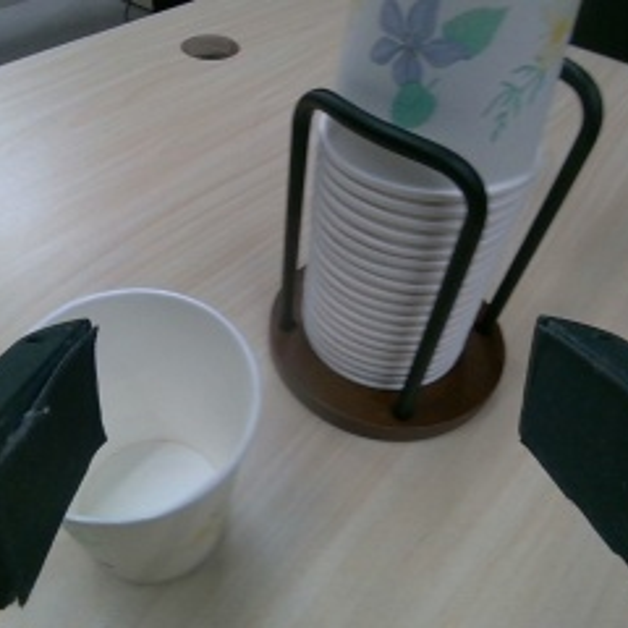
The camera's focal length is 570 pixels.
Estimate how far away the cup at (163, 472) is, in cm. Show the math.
Physical size ≈ 9.4 cm
Opposite edges: (144, 290), (174, 576)
Apparent size = √((174 - 144)² + (576 - 290)²) = 288 px
Distance from the camera = focal length · physical size / apparent size = 570 · 9.4 / 288 = 18.6 cm
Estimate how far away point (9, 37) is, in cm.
155.3
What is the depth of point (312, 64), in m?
0.46
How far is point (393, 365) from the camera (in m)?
0.22
